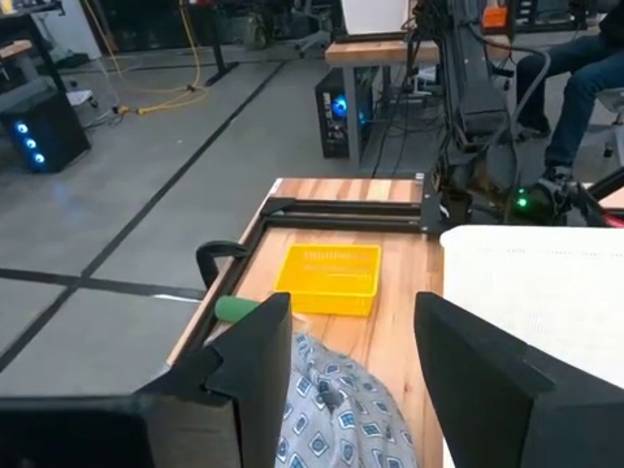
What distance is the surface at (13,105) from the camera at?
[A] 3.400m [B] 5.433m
[A]
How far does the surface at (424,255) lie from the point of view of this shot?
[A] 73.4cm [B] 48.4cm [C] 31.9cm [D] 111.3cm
[A]
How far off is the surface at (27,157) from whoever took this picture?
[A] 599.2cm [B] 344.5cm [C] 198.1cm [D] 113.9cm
[B]
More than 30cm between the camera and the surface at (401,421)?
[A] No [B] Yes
[B]
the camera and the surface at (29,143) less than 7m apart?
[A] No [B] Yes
[B]
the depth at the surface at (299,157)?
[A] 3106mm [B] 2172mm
[A]
